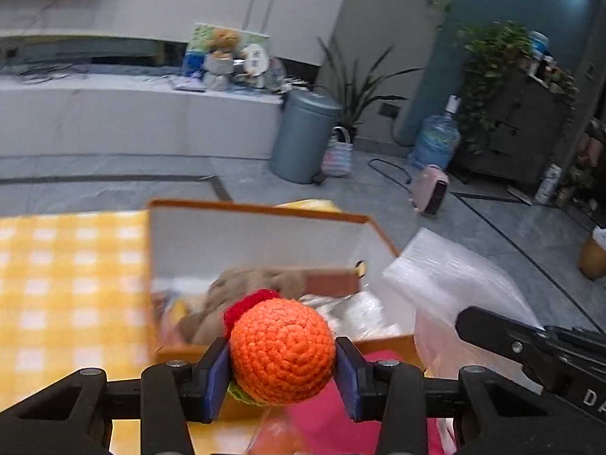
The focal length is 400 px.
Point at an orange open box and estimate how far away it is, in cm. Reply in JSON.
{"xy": [255, 209], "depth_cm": 45.8}
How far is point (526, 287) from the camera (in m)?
1.62
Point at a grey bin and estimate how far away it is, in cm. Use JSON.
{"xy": [303, 135], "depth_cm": 170.0}
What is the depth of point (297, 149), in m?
1.74
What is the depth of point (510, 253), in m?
1.87
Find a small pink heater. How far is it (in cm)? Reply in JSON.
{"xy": [430, 187], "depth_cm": 183.7}
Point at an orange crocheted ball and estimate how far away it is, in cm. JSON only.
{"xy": [282, 350], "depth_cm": 12.3}
